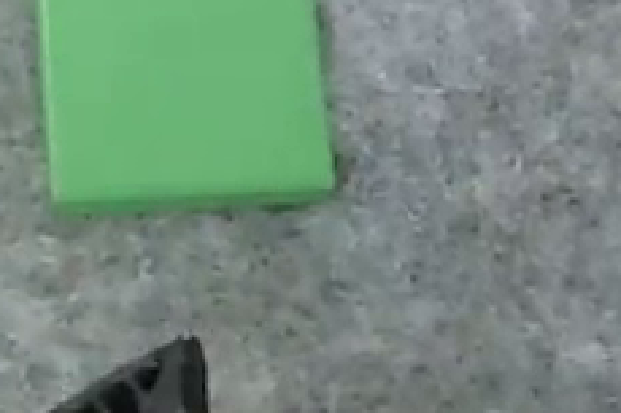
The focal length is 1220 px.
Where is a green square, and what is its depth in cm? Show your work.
Position in the image: (182, 63)
Endpoints: (41, 71), (322, 62)
Span in the image = √((322 - 41)² + (71 - 62)²) = 281 px
Real span ≈ 3.6 cm
Distance = focal length × real span / span in the image = 1220 × 3.6 / 281 = 15.6 cm
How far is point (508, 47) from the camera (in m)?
0.175
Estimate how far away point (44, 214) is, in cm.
15.5
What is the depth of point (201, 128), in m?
0.154
